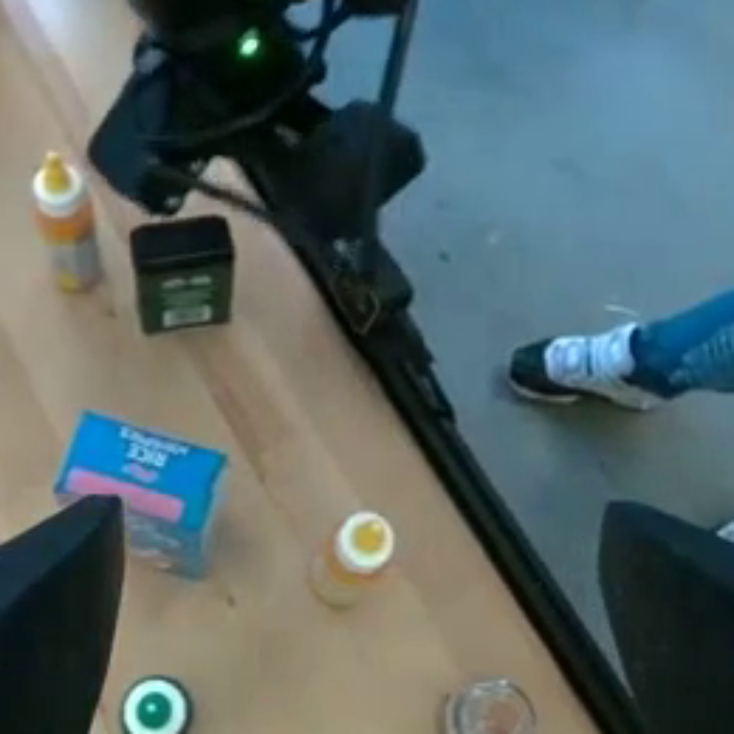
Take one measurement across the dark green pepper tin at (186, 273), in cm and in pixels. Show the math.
True size: about 5.5 cm
Edge pixels: (137, 280), (232, 268)
Size in pixels = sqrt((232 - 137)^2 + (280 - 268)^2) = 96 px
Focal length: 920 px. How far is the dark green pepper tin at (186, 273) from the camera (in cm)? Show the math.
Distance from the camera = focal length * true size / size in pixels = 920 * 5.5 / 96 = 52.7 cm
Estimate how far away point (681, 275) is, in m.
1.625
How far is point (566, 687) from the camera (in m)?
0.520
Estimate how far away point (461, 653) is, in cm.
52.2
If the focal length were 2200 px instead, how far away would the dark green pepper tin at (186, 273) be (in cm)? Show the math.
Distance from the camera = focal length * true size / size in pixels = 2200 * 5.5 / 96 = 126.0 cm
